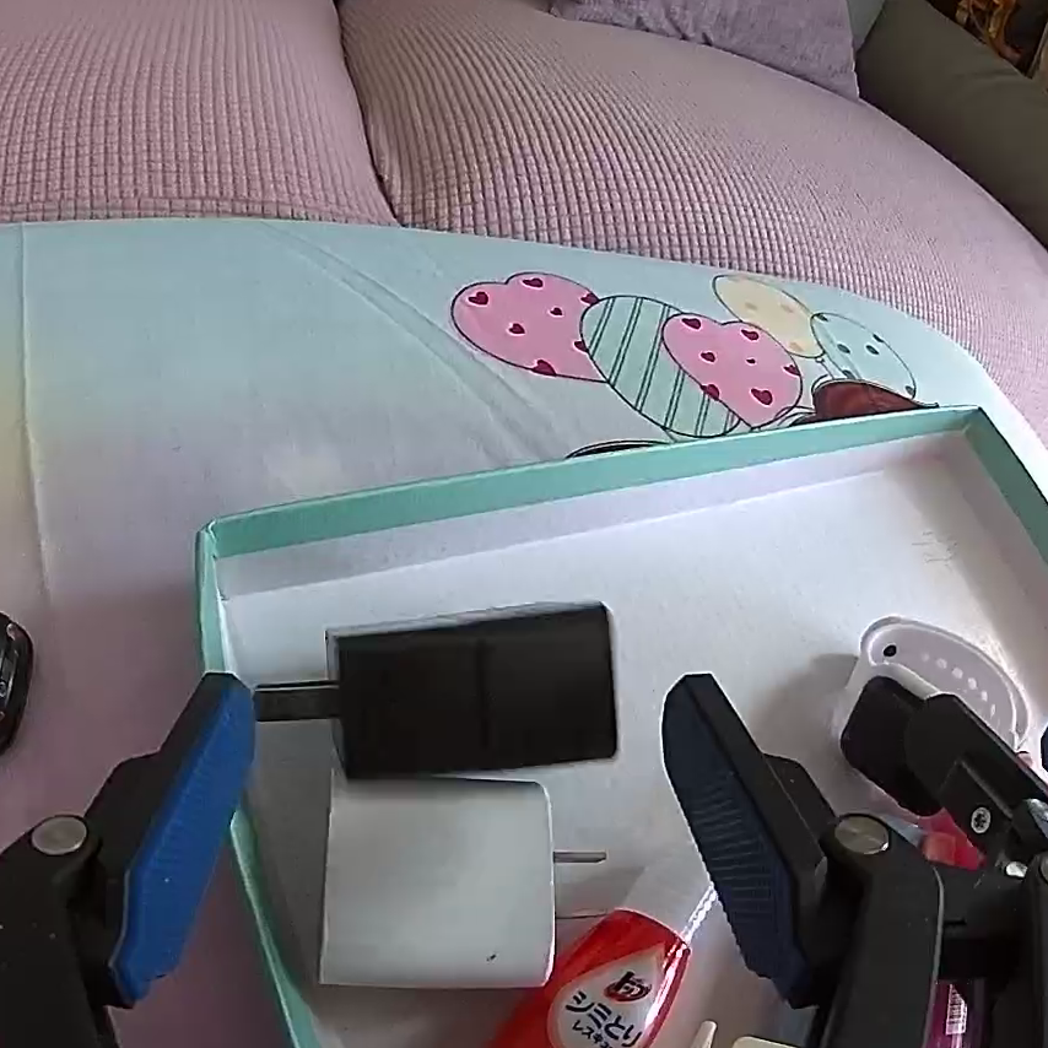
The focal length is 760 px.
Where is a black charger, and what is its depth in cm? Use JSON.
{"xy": [487, 692], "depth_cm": 13.1}
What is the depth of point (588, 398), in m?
0.244
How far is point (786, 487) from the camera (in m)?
0.230
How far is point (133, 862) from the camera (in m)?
0.069
